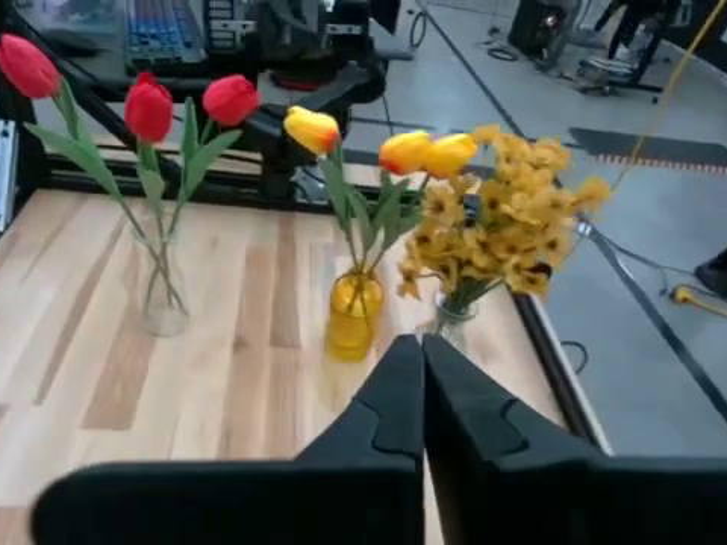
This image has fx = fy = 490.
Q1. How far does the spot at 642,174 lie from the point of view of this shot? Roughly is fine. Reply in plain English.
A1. The z-distance from the camera to the spot at 642,174 is 3446 millimetres.

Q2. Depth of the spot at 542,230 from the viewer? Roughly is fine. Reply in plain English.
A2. The camera is separated from the spot at 542,230 by 377 millimetres.

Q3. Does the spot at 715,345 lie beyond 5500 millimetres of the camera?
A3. nope

